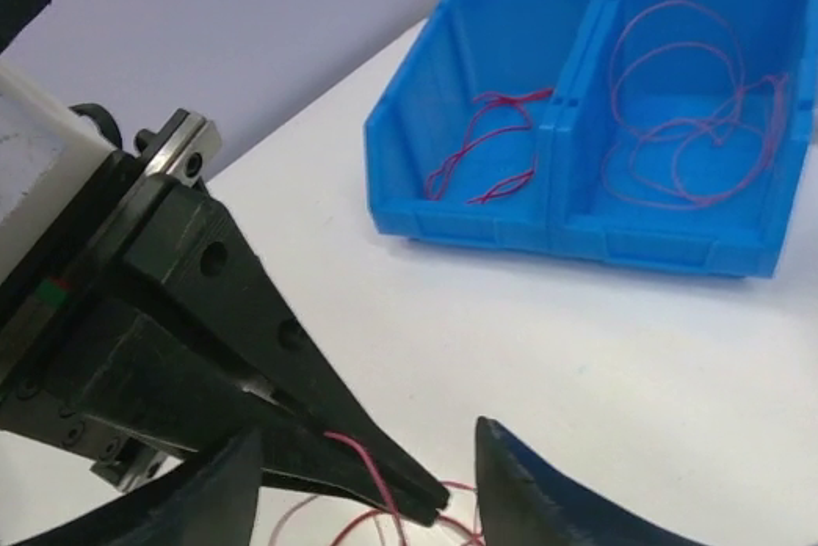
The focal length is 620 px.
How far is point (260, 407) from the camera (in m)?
0.158
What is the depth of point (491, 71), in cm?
62.2
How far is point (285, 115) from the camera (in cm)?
74.8
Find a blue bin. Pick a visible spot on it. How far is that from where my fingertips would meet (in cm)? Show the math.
Where the fingertips would meet: pixel (366, 435), depth ~ 14.9 cm
Blue bin: pixel (513, 38), depth ~ 58.3 cm
Forward = object depth - fingertip depth = 58.3 - 14.9 = 43.4 cm
Right of the fingertips ~ 12.3 cm
Down from the fingertips ~ -31.9 cm
Distance = sqrt(forward**2 + right**2 + down**2) = sqrt(43.4**2 + 12.3**2 + (-31.9)**2) = 55.2 cm
